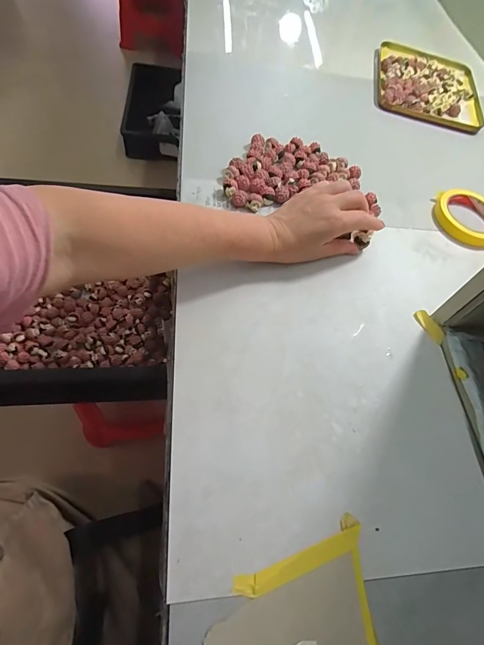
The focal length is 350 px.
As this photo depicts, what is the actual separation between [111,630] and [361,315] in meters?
0.399

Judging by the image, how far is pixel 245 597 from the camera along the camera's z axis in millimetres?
241

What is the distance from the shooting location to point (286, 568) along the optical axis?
9.96 inches

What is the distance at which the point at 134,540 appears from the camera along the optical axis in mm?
355

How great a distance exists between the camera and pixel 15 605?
176 mm

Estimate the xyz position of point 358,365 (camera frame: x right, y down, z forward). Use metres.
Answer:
(0.125, 0.047, 0.360)

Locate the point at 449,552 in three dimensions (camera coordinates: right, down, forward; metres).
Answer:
(0.176, 0.195, 0.273)

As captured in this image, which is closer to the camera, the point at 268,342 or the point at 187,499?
the point at 187,499

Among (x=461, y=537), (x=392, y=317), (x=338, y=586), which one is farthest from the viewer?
(x=392, y=317)

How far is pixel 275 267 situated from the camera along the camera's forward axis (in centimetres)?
41.3

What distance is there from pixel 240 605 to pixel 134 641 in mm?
145

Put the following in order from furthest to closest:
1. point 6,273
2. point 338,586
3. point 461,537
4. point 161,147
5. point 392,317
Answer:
point 161,147 → point 392,317 → point 461,537 → point 338,586 → point 6,273

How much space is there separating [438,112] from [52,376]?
30.90 inches

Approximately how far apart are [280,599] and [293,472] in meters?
0.092

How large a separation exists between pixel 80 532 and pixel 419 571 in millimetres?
309

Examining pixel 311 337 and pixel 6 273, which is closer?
pixel 6 273

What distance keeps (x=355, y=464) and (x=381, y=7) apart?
1.374 m

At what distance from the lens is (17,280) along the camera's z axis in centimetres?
22.6

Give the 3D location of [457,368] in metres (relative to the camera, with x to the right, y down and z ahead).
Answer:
(0.231, 0.051, 0.357)

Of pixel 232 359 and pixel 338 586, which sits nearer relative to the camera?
pixel 338 586

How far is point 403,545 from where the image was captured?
27.3 centimetres

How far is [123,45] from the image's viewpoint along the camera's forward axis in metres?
2.069

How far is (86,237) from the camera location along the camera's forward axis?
267 millimetres
